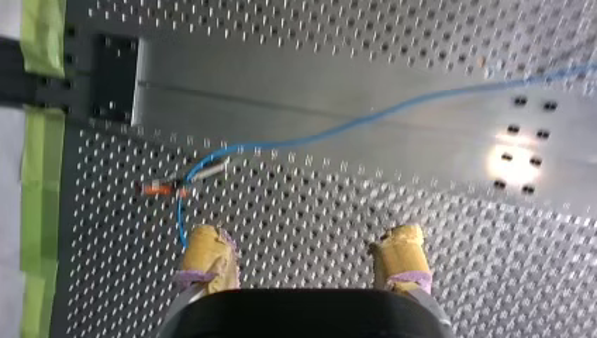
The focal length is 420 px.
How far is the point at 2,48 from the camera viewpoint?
497 mm

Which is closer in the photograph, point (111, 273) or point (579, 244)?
point (579, 244)

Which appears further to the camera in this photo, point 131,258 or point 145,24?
point 131,258

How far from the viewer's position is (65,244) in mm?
529

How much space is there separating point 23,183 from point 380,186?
0.43 metres

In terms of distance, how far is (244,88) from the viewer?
1.550 feet

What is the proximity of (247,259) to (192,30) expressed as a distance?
269 millimetres

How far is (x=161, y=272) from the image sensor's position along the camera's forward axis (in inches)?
20.49

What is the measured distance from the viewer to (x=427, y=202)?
0.47m

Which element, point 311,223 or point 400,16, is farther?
point 311,223

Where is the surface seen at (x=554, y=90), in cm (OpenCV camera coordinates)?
(26.0, -9.2, 43.6)

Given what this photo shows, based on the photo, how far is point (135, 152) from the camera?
1.639 ft

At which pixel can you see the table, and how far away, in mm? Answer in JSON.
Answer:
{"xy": [423, 42], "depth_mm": 443}

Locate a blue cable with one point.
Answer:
(352, 123)

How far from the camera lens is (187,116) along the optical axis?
485mm

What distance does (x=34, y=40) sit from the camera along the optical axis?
1.592 feet

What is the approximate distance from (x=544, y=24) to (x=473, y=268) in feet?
0.87

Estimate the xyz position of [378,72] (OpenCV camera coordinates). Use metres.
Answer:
(0.083, -0.116, 0.453)

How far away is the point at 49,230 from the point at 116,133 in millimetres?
154
